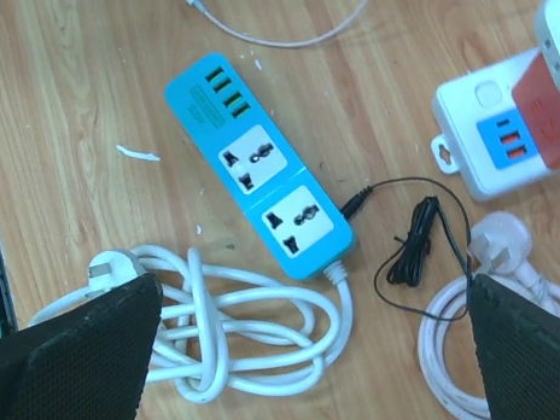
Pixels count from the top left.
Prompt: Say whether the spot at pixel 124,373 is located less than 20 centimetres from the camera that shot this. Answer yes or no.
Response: yes

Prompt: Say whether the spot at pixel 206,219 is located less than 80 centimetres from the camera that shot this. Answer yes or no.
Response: yes

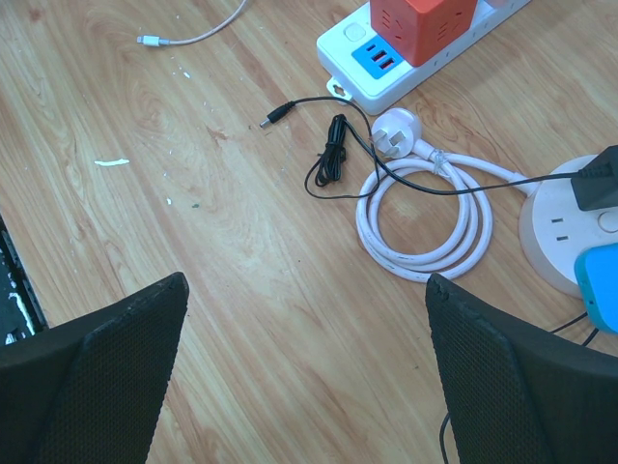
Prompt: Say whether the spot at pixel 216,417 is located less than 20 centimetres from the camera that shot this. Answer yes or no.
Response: no

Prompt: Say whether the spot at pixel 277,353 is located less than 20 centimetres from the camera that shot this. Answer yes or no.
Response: no

